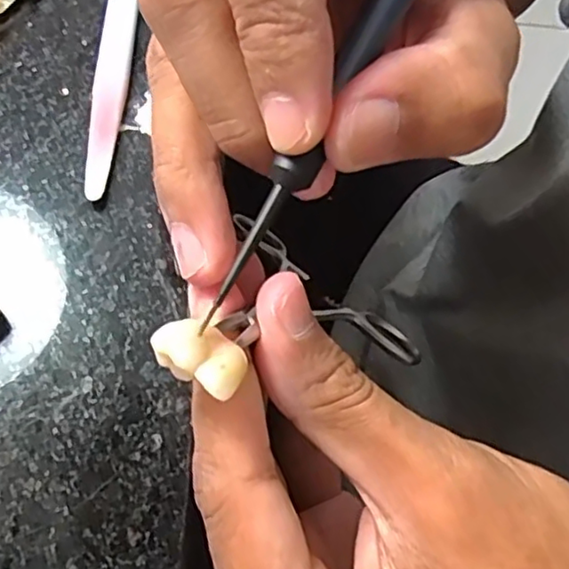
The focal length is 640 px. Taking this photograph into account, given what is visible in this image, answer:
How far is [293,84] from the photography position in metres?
0.106

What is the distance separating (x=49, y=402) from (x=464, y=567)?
8.8 centimetres

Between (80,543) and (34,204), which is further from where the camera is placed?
(34,204)

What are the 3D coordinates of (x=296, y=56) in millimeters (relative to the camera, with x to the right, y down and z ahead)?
(2, -38, 103)

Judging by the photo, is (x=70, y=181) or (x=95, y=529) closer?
(x=95, y=529)

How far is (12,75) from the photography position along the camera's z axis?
6.50 inches

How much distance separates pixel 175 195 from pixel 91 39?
3.09 inches

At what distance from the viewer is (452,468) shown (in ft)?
0.453

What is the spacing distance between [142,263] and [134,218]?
0.013m

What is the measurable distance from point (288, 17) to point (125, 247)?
0.237ft

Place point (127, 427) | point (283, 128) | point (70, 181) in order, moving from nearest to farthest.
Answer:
1. point (283, 128)
2. point (127, 427)
3. point (70, 181)

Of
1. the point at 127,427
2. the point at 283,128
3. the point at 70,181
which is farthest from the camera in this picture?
the point at 70,181

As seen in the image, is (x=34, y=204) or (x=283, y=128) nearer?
(x=283, y=128)

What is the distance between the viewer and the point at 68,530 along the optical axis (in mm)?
125

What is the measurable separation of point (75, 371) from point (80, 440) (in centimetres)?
1.5

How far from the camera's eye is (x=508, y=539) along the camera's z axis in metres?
0.136

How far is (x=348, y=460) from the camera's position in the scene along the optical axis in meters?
0.140

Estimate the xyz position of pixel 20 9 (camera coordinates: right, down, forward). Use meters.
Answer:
(-0.079, -0.082, 0.173)

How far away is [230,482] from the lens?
0.412 feet

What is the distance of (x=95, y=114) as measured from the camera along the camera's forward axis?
0.161 m

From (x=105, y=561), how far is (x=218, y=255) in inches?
2.43

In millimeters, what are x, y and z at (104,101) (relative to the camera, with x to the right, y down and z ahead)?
(-49, -49, 163)

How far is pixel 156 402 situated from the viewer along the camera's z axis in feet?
0.451
